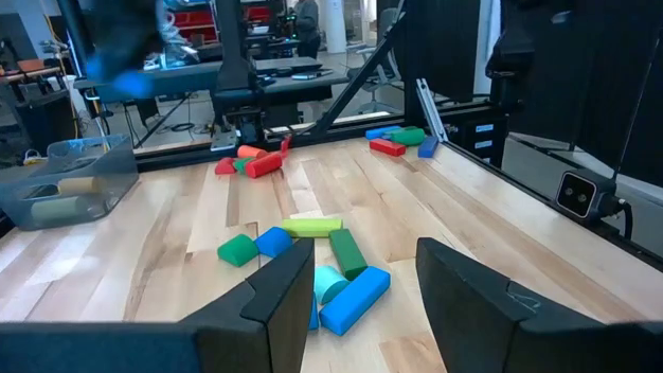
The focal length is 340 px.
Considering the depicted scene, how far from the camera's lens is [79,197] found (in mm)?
496

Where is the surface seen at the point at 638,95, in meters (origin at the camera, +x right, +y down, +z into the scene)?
(1.902, -0.563, 2.089)

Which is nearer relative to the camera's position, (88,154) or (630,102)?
(88,154)

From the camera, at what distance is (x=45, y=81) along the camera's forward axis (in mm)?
4043

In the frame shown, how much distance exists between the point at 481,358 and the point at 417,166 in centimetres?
53.4

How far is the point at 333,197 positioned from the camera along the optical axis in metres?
0.511

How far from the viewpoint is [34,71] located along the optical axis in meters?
3.902

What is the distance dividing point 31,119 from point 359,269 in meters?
4.567

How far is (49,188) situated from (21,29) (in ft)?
16.333

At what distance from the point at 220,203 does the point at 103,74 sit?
0.733 feet

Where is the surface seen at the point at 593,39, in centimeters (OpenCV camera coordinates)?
(183.5, -102.8, 236.6)

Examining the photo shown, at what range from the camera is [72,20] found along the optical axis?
937mm

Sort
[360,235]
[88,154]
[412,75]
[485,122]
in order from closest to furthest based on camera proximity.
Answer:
[360,235] → [88,154] → [412,75] → [485,122]

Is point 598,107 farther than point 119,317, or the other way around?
point 598,107

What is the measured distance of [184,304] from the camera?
13.20 inches

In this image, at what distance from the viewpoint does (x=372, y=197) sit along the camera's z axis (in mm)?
500

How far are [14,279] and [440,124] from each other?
2.317 ft

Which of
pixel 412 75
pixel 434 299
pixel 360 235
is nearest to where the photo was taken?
pixel 434 299

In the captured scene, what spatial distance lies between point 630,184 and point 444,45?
2.344 meters

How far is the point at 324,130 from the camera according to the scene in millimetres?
744

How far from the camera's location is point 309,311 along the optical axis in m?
0.097

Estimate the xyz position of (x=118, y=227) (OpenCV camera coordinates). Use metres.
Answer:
(-0.306, 0.058, 0.490)

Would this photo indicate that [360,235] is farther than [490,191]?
No
